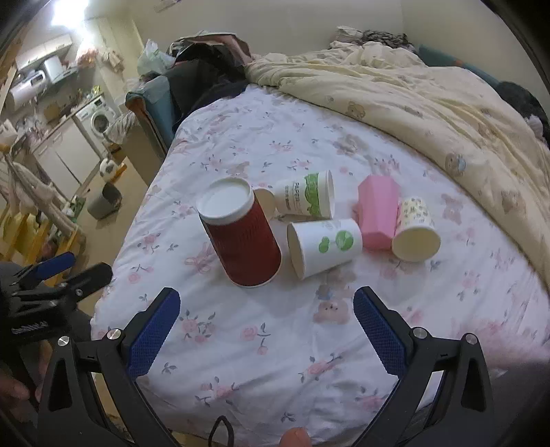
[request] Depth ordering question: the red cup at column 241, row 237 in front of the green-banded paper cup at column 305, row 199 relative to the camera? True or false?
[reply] True.
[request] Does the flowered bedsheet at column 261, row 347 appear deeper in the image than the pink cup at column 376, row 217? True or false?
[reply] False.
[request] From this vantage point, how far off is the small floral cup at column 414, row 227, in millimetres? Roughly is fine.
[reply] 209mm.
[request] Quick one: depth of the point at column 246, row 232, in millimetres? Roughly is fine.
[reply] 207mm.
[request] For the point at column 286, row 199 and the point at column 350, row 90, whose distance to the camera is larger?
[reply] The point at column 350, row 90.
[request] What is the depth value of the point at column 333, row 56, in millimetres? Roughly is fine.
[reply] 854mm.
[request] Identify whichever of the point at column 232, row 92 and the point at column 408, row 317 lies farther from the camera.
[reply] The point at column 232, row 92.
